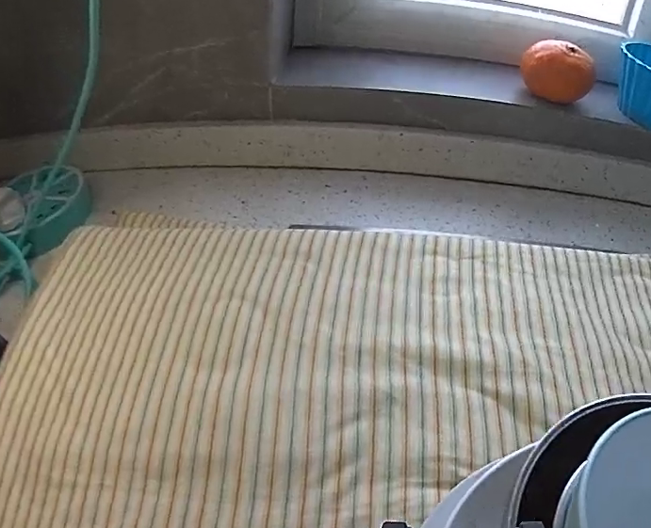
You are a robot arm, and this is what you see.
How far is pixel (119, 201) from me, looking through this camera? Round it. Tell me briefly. In this image, the depth of pixel (119, 201) is roughly 55cm.
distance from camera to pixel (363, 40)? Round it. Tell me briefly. The range from the camera to pixel (363, 40) is 61cm.
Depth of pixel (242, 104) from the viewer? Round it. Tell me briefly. In camera coordinates, pixel (242, 104) has a depth of 56cm.
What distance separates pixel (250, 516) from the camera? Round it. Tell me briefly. The distance from the camera to pixel (250, 516) is 28cm.
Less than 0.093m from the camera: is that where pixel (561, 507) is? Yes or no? No.
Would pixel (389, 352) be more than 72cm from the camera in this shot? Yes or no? No.
